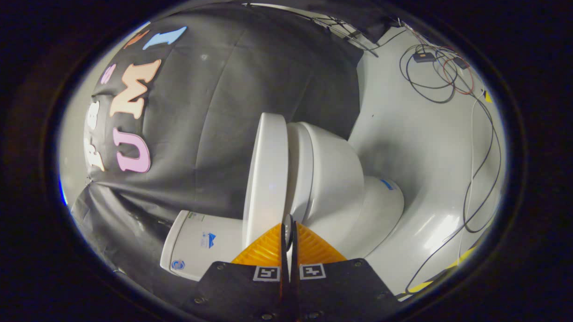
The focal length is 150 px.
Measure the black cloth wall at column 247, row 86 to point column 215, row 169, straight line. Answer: 48 cm.
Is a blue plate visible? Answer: No.
